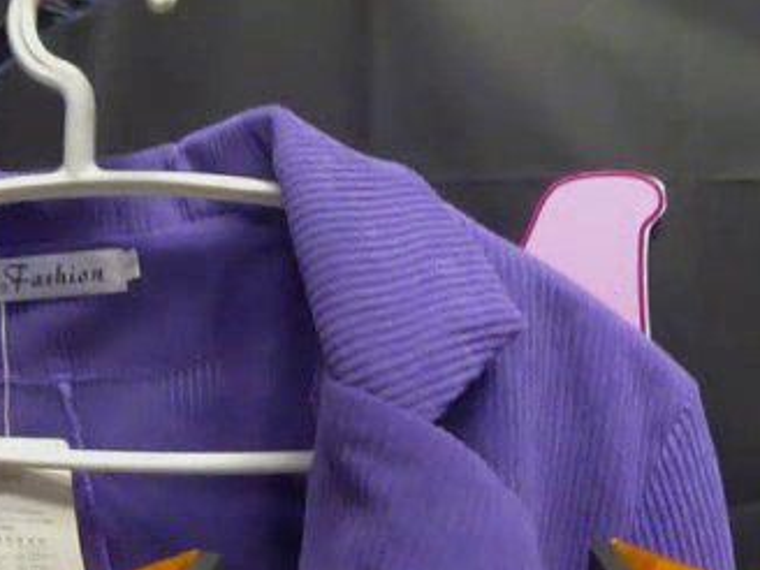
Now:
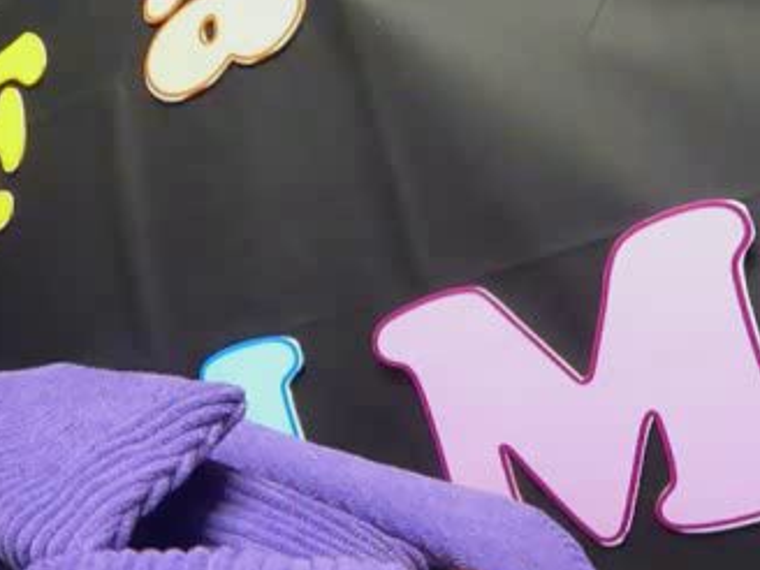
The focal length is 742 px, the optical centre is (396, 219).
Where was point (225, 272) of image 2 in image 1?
[175, 122]
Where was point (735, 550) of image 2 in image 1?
hidden
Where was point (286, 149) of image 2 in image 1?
[271, 27]
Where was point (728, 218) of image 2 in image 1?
[648, 192]
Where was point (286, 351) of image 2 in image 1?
hidden
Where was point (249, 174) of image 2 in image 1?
[227, 40]
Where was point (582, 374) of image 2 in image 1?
hidden
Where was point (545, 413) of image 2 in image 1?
hidden
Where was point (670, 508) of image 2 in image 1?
hidden
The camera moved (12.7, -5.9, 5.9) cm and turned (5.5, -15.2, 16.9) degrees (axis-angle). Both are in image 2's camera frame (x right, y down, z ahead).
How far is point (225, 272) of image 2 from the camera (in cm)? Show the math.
In image 1: (175, 122)
Lens distortion: too large to triangulate
Depth ≈ 71.8 cm
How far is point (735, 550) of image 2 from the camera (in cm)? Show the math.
In image 1: hidden, so can't triangulate
Depth ≈ 46.5 cm
